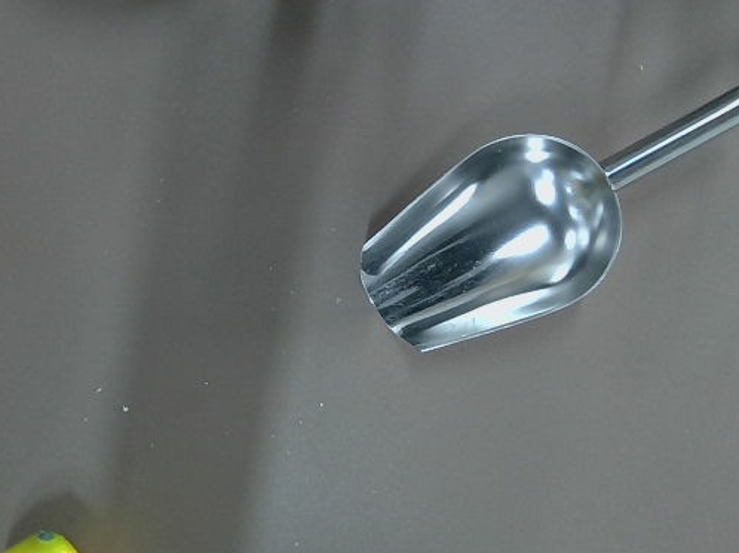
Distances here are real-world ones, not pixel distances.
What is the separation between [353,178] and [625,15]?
18.5 cm

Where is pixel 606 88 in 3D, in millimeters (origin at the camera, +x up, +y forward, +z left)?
(111, 397, -139)

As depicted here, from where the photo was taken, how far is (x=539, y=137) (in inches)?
14.34

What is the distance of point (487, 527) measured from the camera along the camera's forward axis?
422mm

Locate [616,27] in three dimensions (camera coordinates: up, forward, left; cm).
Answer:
(14.6, 39.4, -14.5)

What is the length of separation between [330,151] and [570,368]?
0.633 feet

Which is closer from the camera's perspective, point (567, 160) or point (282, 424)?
point (567, 160)

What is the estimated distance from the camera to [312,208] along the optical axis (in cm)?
40.6

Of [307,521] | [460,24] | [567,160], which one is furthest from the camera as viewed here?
[307,521]

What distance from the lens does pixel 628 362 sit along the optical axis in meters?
0.41

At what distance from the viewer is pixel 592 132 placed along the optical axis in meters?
0.40

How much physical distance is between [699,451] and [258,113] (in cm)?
33.2

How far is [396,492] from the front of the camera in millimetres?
421

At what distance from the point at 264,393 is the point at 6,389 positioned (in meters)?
0.16

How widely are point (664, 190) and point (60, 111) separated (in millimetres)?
360

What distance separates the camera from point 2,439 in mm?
421

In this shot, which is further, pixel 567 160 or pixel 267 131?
pixel 267 131

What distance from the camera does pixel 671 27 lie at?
39.3 centimetres

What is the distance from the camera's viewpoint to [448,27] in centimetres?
39.5

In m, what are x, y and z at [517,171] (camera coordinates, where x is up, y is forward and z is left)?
(0.057, 0.368, -0.080)

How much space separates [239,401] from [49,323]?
123 mm

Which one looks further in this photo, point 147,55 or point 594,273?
point 147,55

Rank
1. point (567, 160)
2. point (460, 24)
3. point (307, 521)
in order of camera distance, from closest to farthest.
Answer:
point (567, 160)
point (460, 24)
point (307, 521)
